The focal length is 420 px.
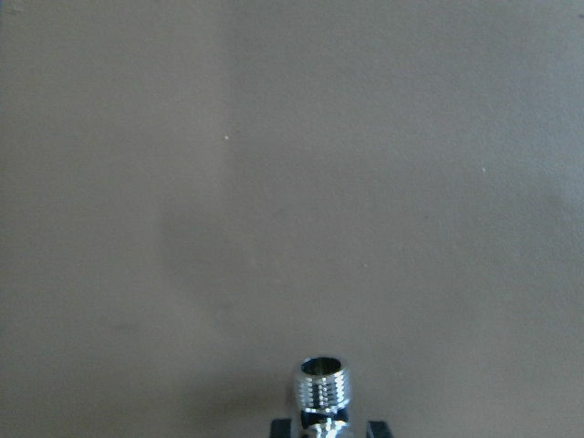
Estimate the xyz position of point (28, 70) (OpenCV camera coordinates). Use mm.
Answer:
(-116, -64, 184)

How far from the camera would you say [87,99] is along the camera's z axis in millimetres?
183

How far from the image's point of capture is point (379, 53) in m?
0.172

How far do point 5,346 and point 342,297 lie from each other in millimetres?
162

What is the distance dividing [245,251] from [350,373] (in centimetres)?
7.3

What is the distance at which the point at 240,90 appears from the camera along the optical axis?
0.178m

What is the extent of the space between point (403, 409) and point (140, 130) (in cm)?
17.0

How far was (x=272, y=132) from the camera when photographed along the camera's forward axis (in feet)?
0.587

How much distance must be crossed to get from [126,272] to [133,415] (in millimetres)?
70

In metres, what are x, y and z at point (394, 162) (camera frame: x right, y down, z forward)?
(0.042, -0.023, 0.176)

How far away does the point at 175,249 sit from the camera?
0.189 metres

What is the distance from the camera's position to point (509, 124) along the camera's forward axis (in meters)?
0.171

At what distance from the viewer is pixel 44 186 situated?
19.0 cm

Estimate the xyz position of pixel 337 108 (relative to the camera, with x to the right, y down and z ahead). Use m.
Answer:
(0.018, -0.046, 0.175)

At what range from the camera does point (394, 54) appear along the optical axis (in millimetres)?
171

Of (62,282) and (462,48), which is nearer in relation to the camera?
(462,48)

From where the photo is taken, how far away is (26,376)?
20.2 centimetres

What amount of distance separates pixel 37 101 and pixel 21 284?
84mm

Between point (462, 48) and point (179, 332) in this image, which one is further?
point (179, 332)

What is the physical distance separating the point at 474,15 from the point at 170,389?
0.208m

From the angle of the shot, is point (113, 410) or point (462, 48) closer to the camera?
point (462, 48)
